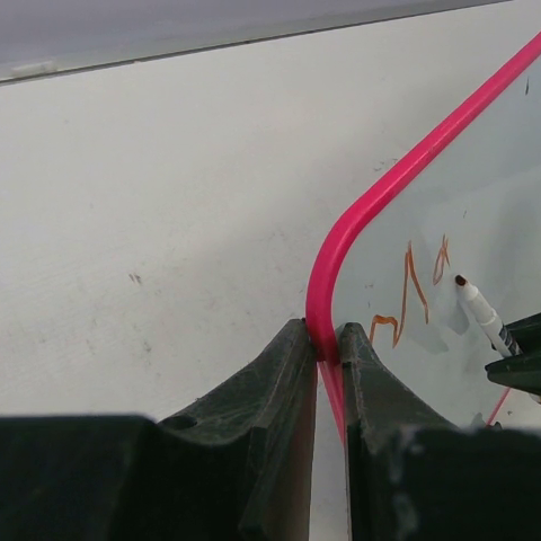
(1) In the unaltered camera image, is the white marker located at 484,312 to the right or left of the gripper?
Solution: right
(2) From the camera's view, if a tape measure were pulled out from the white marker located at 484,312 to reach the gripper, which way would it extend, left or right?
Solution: left
